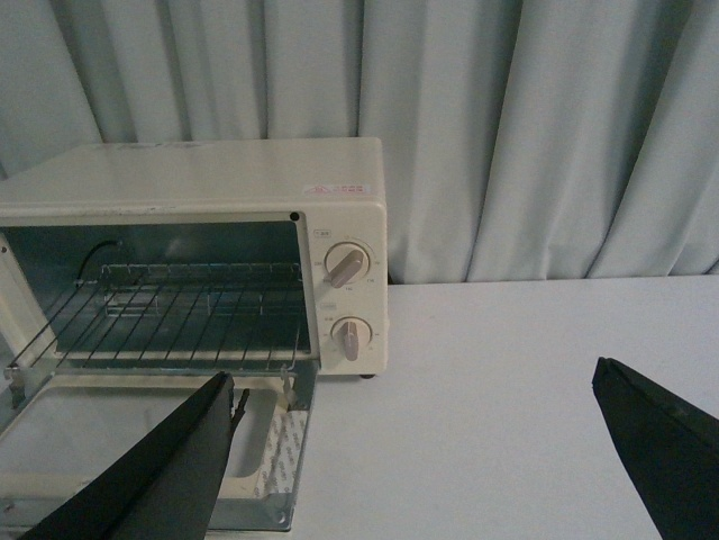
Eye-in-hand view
Q: How far away from the viewer does point 263,277 sit, in inches? Answer in JSON.
A: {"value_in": 21.2}
Q: Compare point 382,191 with point 102,235: which one is closer to the camera? Answer in JSON.
A: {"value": "point 382,191"}
Q: How far from the camera would you say point 406,269 is, in inches? Answer in JSON.
A: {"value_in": 23.6}
Q: Work out how far point 382,191 is from point 63,349. [inches] Answer in JSON.
A: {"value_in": 13.7}
